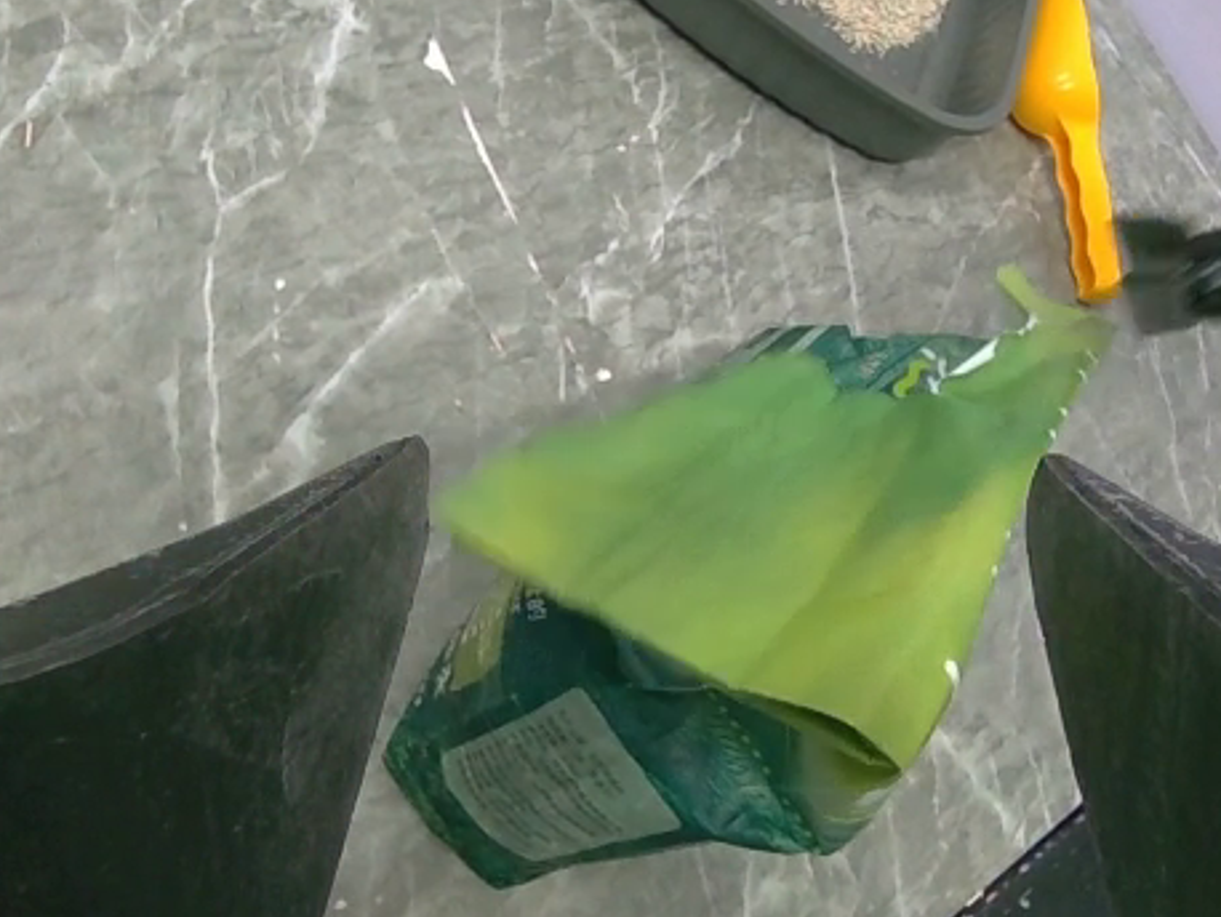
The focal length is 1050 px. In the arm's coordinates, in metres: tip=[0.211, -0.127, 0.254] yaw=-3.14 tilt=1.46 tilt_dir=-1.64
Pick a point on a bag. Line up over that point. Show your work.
Bag: at (771, 526)
Where the gripper would land: (362, 754)
Error right in the image ≈ 0.053 m
Error up in the image ≈ 0.031 m
Image right, in the arm's axes = (cos(yaw), sin(yaw)) = (cos(-3.14), sin(-3.14)) = (-1.000, -0.002)
Image up, in the arm's axes = (-sin(yaw), cos(yaw)) = (0.002, -1.000)
Move = error right · image right + error up · image up = 0.053 · (-1.000, -0.002) + 0.031 · (0.002, -1.000) = (-0.053, -0.031) m
Target = tip + move = (0.211, -0.127) + (-0.053, -0.031) = (0.158, -0.158) m
Distance to move = √((-0.053)² + (-0.031)²) = 0.061 m
Lined up to begin with (within 0.02 m)? 0.061 ≥ 0.02, so no
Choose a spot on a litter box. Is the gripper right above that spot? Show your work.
Litter box: at (798, 89)
Where the gripper would land: (362, 754)
Error right in the image ≈ 0.142 m
Error up in the image ≈ 0.338 m
Image right, in the arm's axes = (cos(yaw), sin(yaw)) = (cos(-3.14), sin(-3.14)) = (-1.000, -0.002)
Image up, in the arm's axes = (-sin(yaw), cos(yaw)) = (0.002, -1.000)
Move = error right · image right + error up · image up = 0.142 · (-1.000, -0.002) + 0.338 · (0.002, -1.000) = (-0.141, -0.338) m
Target = tip + move = (0.211, -0.127) + (-0.141, -0.338) = (0.070, -0.465) m
Distance to move = √((-0.141)² + (-0.338)²) = 0.366 m
Lined up (within 0.02 m)? 0.366 ≥ 0.02, so no
